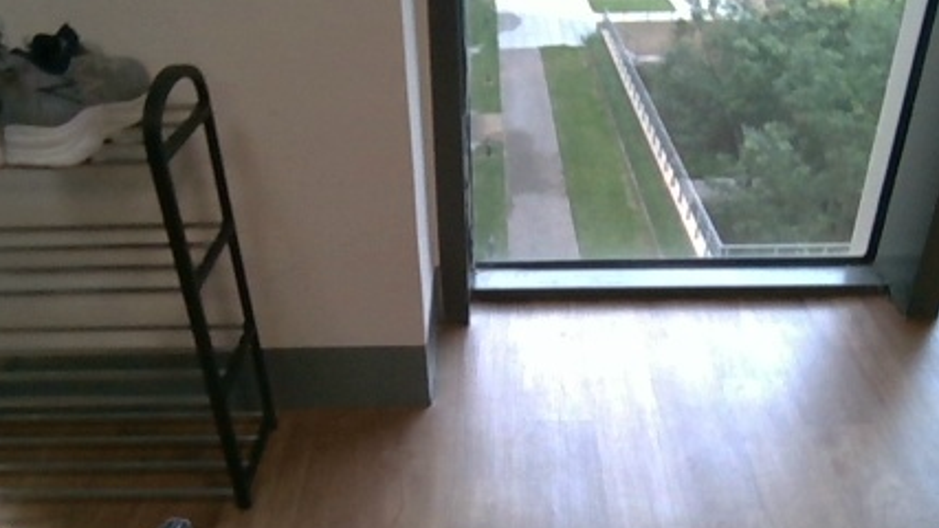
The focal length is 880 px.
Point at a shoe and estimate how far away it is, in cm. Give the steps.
Location: (67, 93)
Edges: (58, 31), (86, 158)
Apparent size = √((86 − 58)² + (158 − 31)²) = 130 px
Real size ≈ 13.7 cm
Distance = focal length × real size ÷ apparent size = 880 × 13.7 ÷ 130 = 92.7 cm
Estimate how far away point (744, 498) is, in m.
1.192
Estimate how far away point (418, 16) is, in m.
1.140
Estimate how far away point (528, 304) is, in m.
1.612
